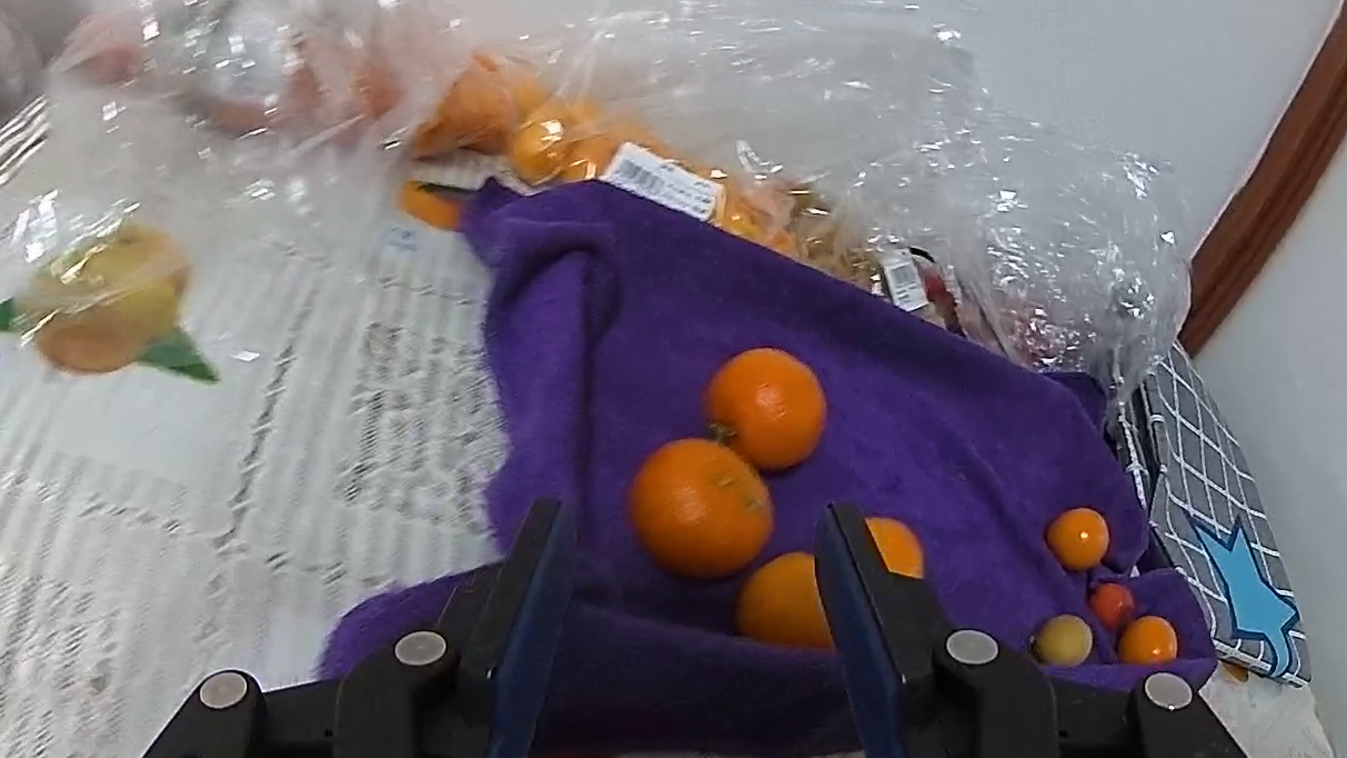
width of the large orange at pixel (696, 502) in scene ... 4.1 centimeters
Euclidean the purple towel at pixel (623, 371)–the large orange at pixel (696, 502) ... 8.3 centimeters
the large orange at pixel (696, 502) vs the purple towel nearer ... the large orange
